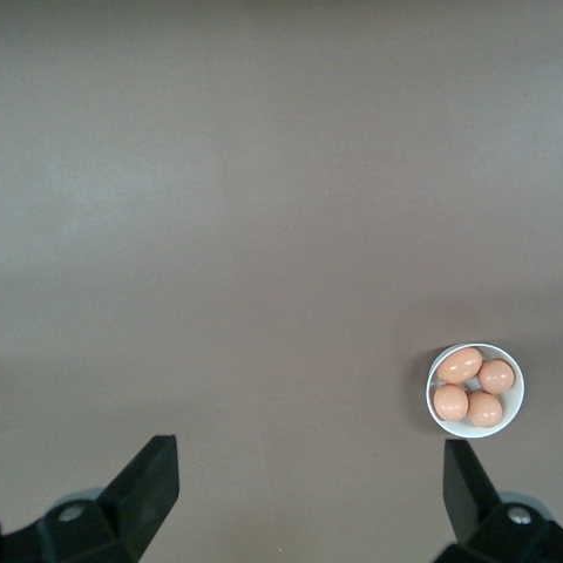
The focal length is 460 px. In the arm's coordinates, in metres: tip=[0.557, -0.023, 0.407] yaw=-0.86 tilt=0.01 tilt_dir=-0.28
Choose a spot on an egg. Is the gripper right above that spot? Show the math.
Egg: at (461, 366)
Going straight down, the gripper lands at: (330, 295)
Gap right in the image ≈ 0.157 m
Gap up in the image ≈ -0.083 m
Image right, in the arm's axes = (cos(yaw), sin(yaw)) = (cos(-0.86), sin(-0.86)) = (0.652, -0.758)
Image up, in the arm's axes = (-sin(yaw), cos(yaw)) = (0.758, 0.652)
Move = gap right × image right + gap up × image up = 0.157 × (0.652, -0.758) + (-0.083) × (0.758, 0.652) = (0.039, -0.173) m
Target = tip + move = (0.557, -0.023) + (0.039, -0.173) = (0.596, -0.196) m
Length of the move = √(0.039² + (-0.173)²) = 0.177 m
Lined up (within 0.02 m)? 0.177 ≥ 0.02, so no
